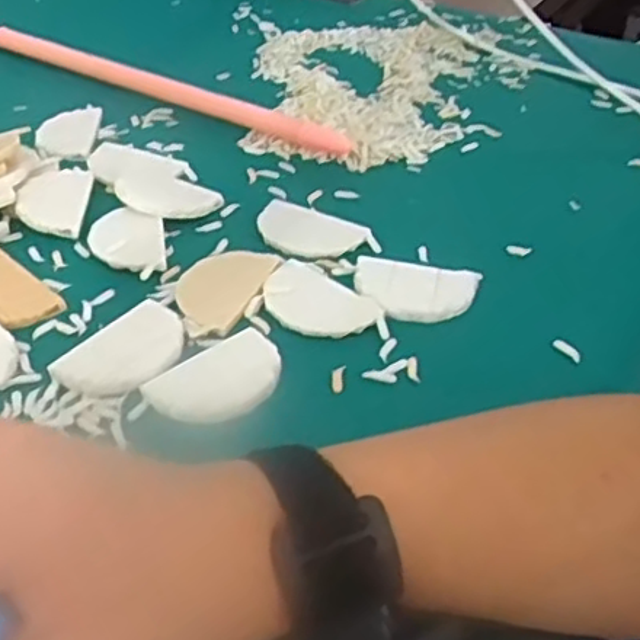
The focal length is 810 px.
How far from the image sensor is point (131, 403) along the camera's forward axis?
1.273ft

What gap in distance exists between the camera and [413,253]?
48.4cm

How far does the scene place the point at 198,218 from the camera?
0.509 m

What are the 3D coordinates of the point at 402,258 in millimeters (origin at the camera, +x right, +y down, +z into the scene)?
(49, -37, 479)

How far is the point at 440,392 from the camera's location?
1.329ft

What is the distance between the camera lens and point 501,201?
534mm

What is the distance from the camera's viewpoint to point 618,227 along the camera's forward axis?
1.721 ft

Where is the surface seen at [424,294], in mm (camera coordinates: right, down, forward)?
(57, -14, 447)

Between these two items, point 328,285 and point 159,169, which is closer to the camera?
point 328,285

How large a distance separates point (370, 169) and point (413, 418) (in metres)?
0.226

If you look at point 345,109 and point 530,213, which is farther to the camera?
point 345,109

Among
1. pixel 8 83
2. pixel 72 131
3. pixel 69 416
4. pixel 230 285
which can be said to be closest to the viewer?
pixel 69 416

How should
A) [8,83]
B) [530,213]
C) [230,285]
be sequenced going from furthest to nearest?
1. [8,83]
2. [530,213]
3. [230,285]

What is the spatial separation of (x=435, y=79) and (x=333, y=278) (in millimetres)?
288

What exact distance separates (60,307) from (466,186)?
0.898 feet

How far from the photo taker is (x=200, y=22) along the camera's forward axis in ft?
2.513

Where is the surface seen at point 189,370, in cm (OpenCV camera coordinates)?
(-6.5, 2.5, 40.5)

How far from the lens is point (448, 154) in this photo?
57.2 centimetres

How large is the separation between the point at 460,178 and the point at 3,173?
296 millimetres

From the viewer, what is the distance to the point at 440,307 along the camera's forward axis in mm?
442

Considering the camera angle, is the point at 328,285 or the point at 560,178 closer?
the point at 328,285

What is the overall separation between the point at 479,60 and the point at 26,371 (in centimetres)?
47.7

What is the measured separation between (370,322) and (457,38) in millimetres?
398
